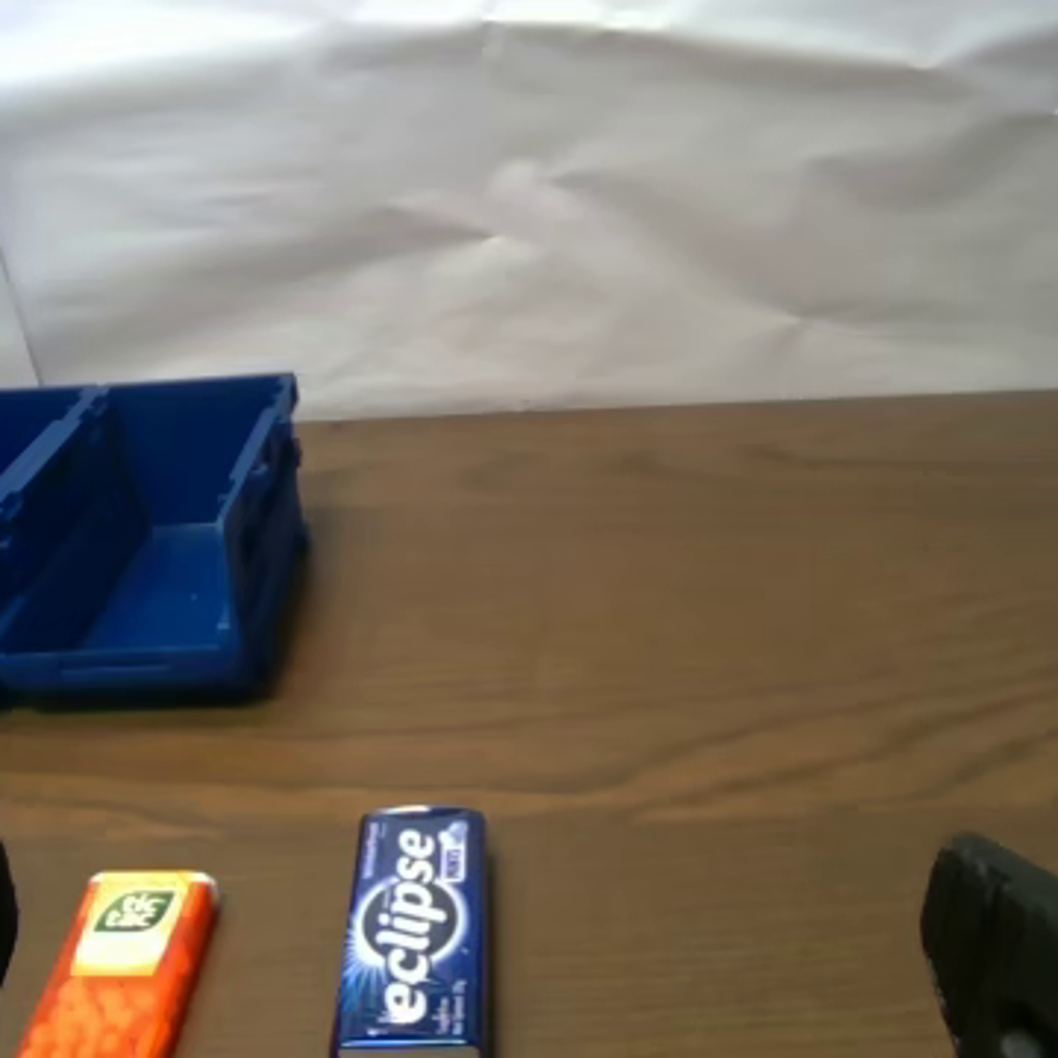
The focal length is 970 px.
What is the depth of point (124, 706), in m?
0.39
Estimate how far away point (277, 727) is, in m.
0.37
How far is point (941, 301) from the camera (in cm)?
56.6
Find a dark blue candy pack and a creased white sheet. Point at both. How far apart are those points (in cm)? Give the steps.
Dark blue candy pack: pixel (412, 983), depth ≈ 24.3 cm
Creased white sheet: pixel (512, 204), depth ≈ 53.5 cm
Gap across the image ≈ 30.1 cm
Depth gap = 53.5 - 24.3 = 29.2 cm
Distance = √(gap across the image² + depth gap²) = √(30.1² + 29.2²) = 41.9 cm
